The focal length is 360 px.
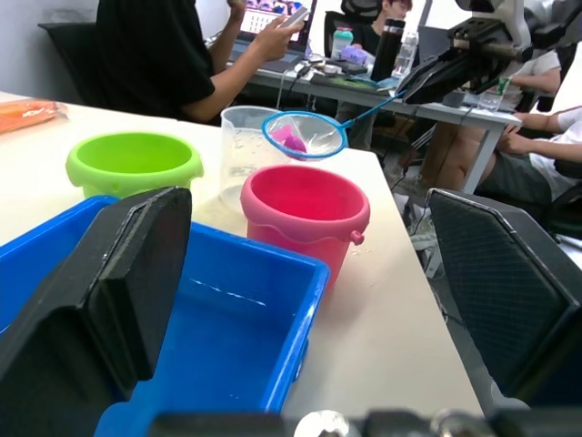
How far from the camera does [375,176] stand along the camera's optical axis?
59.3 cm

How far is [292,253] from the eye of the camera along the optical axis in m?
0.248

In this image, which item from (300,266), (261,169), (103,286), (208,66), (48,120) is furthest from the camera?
(208,66)

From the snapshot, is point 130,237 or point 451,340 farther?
point 451,340

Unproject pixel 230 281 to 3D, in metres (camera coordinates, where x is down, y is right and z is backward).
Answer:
(0.046, -0.046, -0.266)

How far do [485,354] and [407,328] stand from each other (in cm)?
24.6

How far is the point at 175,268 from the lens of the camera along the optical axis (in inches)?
3.29

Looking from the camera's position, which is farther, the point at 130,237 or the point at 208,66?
the point at 208,66

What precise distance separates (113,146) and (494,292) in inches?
15.01

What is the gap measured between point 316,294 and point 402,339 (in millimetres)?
121

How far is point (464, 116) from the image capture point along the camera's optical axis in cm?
123.3

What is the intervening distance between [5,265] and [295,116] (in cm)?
28.1

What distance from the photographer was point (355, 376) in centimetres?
25.5

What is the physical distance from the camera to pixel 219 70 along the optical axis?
0.989m

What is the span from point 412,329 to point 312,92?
111.7 centimetres

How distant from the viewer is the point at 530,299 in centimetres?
6.2

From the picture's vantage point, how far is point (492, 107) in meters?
1.281

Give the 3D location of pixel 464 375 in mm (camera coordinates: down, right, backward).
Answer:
(118, 130, -268)

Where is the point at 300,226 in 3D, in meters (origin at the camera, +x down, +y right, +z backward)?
(0.005, 0.006, -0.268)

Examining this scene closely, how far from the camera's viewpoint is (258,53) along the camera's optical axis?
94.3 centimetres

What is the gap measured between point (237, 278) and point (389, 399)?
0.134 metres

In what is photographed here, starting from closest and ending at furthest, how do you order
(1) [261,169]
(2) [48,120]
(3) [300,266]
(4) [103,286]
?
(4) [103,286] < (3) [300,266] < (1) [261,169] < (2) [48,120]

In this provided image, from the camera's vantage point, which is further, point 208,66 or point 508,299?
point 208,66
